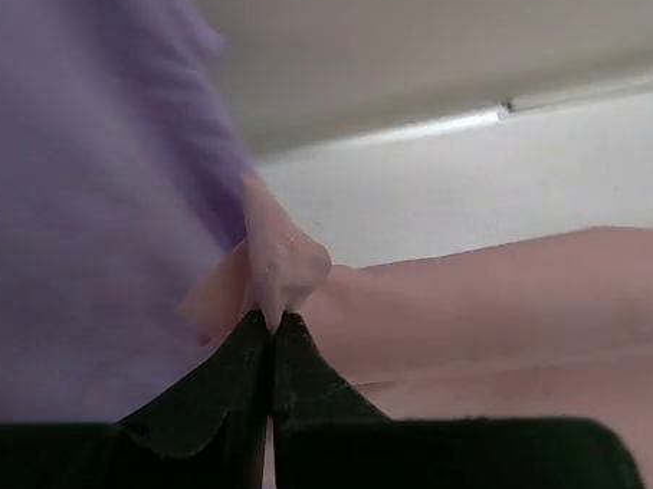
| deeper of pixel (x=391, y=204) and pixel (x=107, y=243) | pixel (x=391, y=204) |
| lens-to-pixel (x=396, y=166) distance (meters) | 0.52 |
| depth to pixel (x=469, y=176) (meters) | 0.52 |
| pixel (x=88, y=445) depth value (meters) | 0.03 |
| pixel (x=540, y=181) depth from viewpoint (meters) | 0.51 |
